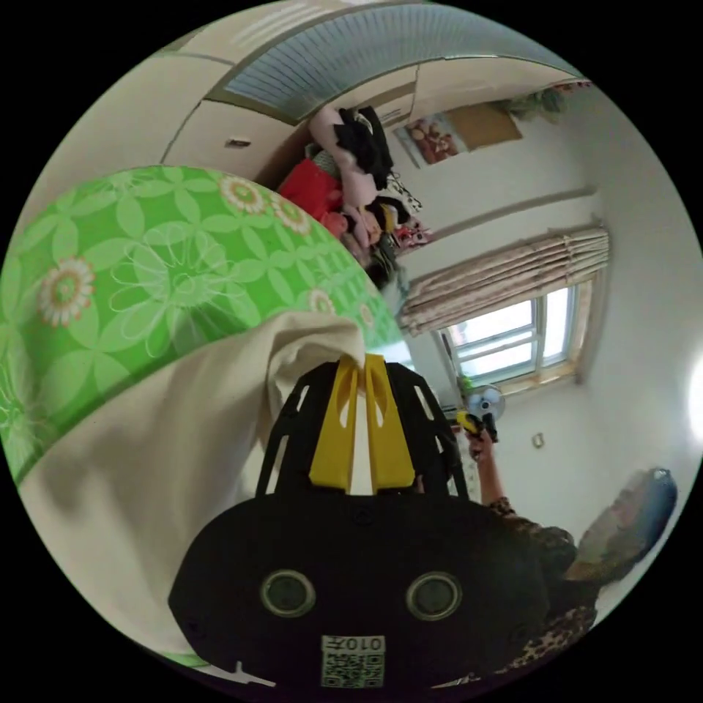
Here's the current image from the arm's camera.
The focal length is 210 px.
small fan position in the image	(484, 403)
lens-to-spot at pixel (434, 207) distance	1.68m.
